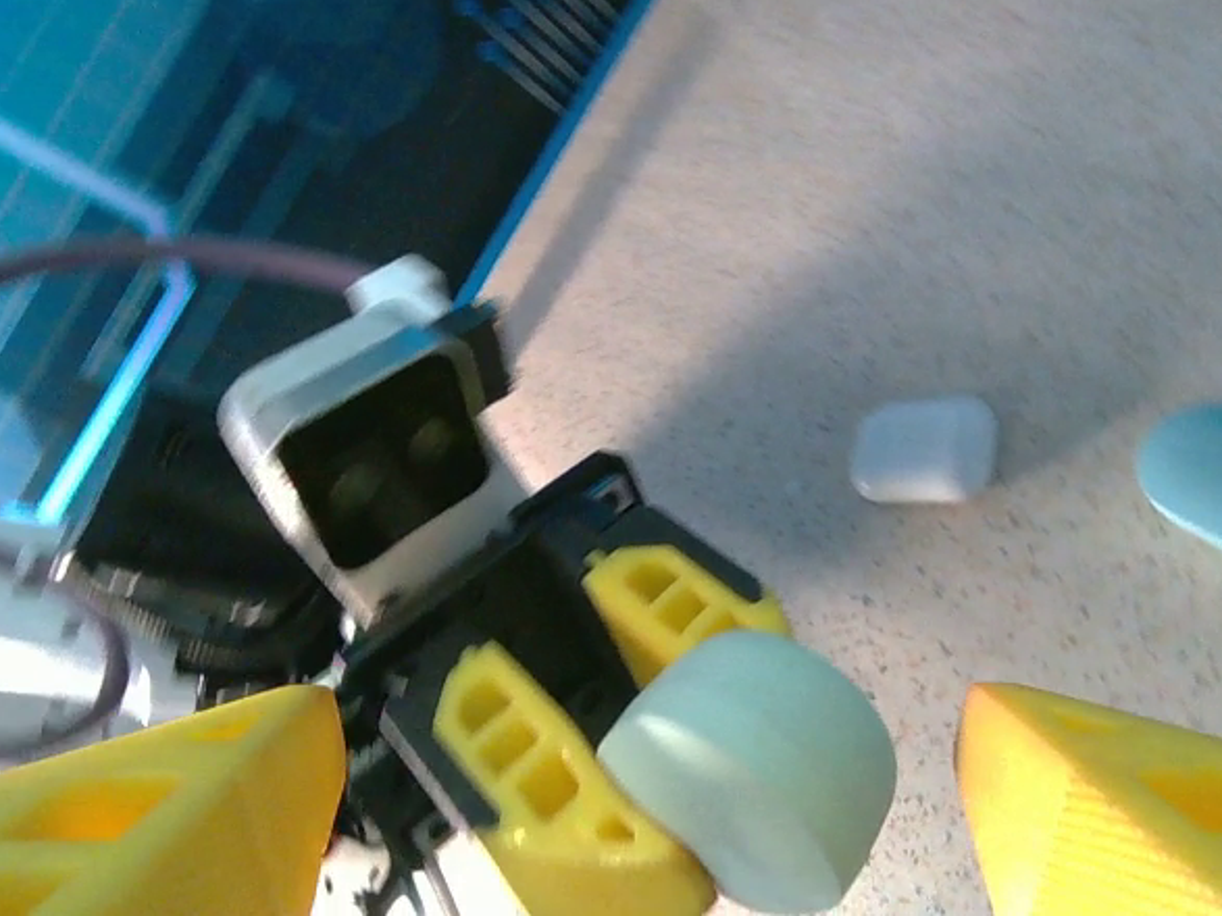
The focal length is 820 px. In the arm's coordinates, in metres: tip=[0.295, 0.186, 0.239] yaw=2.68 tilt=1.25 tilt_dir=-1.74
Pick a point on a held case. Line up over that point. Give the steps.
Held case: at (758, 762)
Spot straight below the gripper: (803, 785)
Gap right in the picture ≈ -0.004 m
Gap up in the picture ≈ 0.004 m
Picture right, in the arm's axes = (cos(yaw), sin(yaw)) = (cos(2.68), sin(2.68)) = (-0.895, 0.445)
Picture up, in the arm's axes = (-sin(yaw), cos(yaw)) = (-0.445, -0.895)
Move = gap right × picture right + gap up × picture up = -0.004 × (-0.895, 0.445) + 0.004 × (-0.445, -0.895) = (0.002, -0.005) m
Target = tip + move = (0.295, 0.186) + (0.002, -0.005) = (0.297, 0.181) m
Length of the move = √(0.002² + (-0.005)²) = 0.005 m
Lined up before the move (within 0.02 m)? 0.005 < 0.02, so yes
